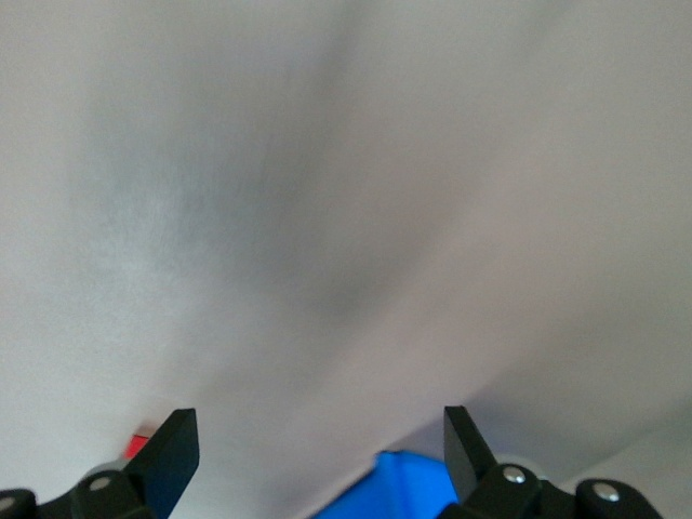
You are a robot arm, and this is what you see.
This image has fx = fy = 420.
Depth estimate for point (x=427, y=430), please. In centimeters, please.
44.6
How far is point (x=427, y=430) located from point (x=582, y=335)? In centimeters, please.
18.4
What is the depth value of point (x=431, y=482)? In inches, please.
17.7
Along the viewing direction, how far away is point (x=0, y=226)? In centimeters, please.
25.6
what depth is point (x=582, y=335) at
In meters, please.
0.374
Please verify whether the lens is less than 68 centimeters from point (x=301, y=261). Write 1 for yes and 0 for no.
1
